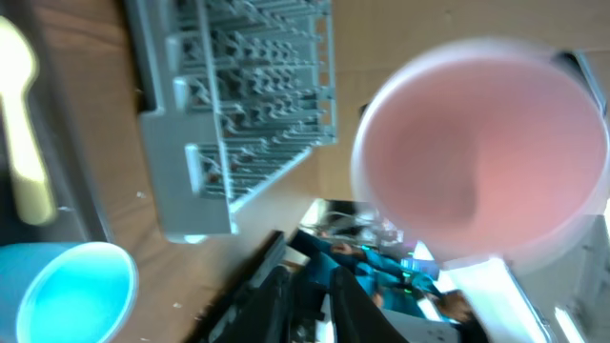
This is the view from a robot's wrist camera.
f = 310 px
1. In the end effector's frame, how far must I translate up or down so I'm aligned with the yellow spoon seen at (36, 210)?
Down 64 mm
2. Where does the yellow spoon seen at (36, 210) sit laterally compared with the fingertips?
Left 218 mm
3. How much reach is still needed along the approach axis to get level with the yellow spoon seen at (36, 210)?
Approx. 137 mm
